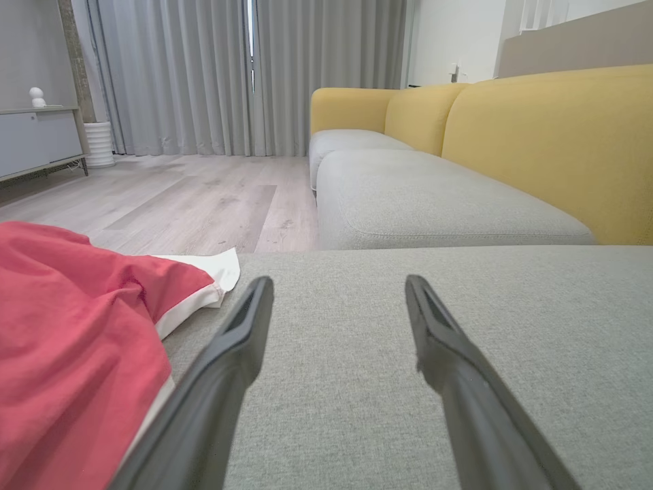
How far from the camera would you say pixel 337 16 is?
3.23m

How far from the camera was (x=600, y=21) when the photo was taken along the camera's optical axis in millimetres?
1073

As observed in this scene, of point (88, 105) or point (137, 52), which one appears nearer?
point (88, 105)

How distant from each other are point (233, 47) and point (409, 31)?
5.519ft

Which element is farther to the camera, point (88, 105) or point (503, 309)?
point (88, 105)

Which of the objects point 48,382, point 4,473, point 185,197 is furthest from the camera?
point 185,197

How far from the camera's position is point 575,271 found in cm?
38.2

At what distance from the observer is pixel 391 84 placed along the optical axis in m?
3.49

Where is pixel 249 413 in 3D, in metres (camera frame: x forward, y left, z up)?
(0.204, 0.048, -0.106)

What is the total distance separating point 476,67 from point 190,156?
2.79 meters

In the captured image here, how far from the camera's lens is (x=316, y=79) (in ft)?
11.22

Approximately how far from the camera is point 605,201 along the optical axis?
0.70 m

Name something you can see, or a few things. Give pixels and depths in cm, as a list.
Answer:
- garment [30,326]: 18.1 cm

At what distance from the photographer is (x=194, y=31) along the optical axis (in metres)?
3.20

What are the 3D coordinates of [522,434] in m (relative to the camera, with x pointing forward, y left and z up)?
(0.055, -0.035, -0.033)

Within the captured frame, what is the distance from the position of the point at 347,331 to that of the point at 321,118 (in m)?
2.73

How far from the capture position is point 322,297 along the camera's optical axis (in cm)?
32.6

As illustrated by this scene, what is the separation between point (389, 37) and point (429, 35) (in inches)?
33.41
